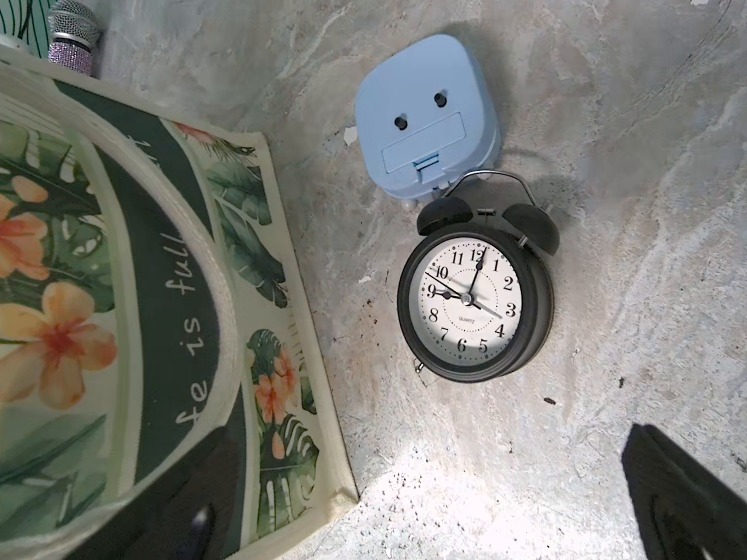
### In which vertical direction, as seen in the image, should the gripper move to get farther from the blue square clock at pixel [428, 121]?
down

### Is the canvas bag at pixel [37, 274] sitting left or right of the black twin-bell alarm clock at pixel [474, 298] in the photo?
left

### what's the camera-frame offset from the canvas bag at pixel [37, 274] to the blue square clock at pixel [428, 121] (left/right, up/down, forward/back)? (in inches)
right: 6.5, up: 3.2 and forward: 3.6

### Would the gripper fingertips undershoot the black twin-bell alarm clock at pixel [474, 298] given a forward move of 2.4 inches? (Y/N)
Y.

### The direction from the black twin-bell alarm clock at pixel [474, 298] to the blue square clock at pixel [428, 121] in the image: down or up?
up

